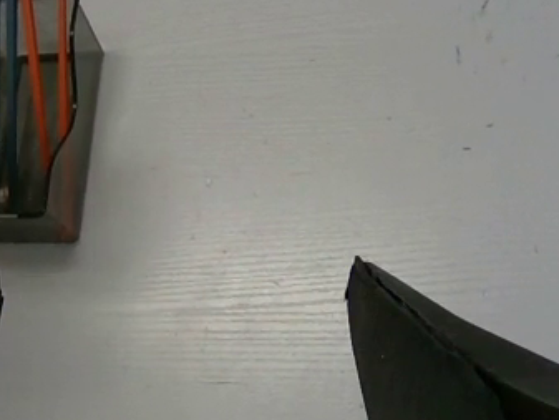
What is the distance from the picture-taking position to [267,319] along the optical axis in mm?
391

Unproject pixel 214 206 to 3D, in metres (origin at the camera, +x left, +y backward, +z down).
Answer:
(0.042, -0.419, -0.002)

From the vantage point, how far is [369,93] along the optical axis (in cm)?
43.8

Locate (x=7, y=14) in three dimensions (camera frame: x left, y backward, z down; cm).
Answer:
(18.0, -41.1, -13.0)

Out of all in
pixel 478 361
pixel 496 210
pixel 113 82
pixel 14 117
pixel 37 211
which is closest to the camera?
pixel 478 361

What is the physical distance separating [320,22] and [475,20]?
0.334ft

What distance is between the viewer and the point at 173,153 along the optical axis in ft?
1.426

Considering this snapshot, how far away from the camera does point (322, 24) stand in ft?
1.510

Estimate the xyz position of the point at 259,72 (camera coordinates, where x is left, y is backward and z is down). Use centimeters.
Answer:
(1.5, -45.1, -9.5)

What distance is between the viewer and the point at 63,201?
0.389 metres

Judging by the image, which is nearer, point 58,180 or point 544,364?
point 544,364

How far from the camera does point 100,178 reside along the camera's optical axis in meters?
0.432

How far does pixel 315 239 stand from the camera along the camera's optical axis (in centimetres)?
40.6

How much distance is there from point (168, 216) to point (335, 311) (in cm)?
12.2

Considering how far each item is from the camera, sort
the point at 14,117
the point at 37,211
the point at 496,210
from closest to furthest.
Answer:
the point at 37,211
the point at 496,210
the point at 14,117

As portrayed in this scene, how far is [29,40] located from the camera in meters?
0.410

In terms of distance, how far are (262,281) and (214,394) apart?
0.239 feet

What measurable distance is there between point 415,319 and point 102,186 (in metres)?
0.352

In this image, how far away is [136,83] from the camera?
1.497 feet

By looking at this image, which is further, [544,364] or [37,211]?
[37,211]

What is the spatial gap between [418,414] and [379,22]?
388mm

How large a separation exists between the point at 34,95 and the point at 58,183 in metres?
0.075

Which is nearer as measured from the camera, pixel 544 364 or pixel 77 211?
pixel 544 364
